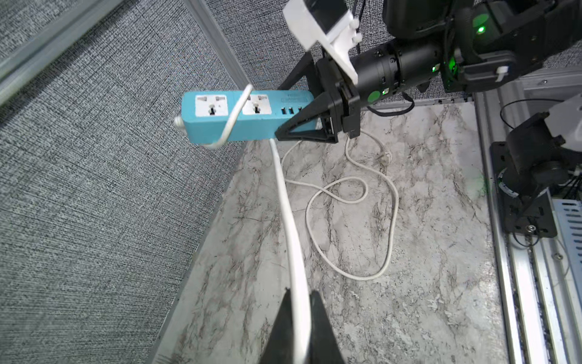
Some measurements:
Find the real distance, not the image one, between pixel (485, 184) and pixel (258, 283).

55.2 cm.

Which is nearer in depth, pixel (328, 307) or pixel (395, 345)?

Pixel (395, 345).

What's the distance between pixel (395, 345) and pixel (88, 56)?

78.3 cm.

how far pixel (328, 307) from pixel (107, 98)

63.1 cm.

Are the camera and pixel (69, 236) less than 20 cm apart? Return a boolean.

False

distance camera pixel (88, 56)

40.8 cm.

How far does pixel (258, 283) lie from the point of view of this shot?

50.1 cm.

